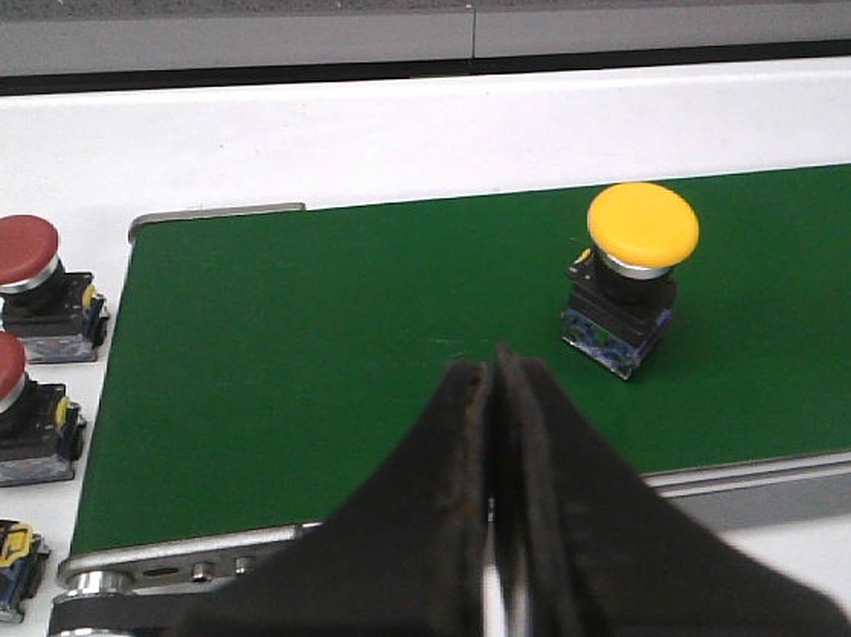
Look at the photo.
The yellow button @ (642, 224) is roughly 37 mm across.
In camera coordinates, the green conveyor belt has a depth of 309 mm.
